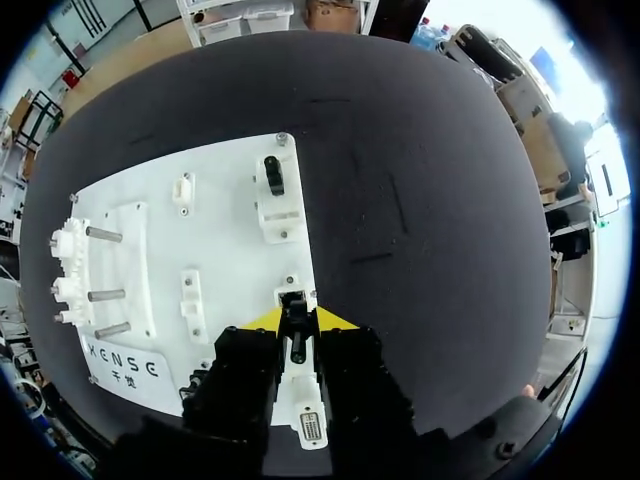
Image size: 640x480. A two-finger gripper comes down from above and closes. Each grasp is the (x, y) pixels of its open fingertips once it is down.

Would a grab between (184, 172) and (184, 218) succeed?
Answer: Yes

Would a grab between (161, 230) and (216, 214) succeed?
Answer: No

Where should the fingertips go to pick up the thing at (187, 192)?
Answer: [[169, 190], [204, 188]]

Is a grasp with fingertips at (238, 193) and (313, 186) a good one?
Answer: Yes

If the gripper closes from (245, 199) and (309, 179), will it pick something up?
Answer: Yes

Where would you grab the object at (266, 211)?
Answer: [[249, 200], [304, 175]]

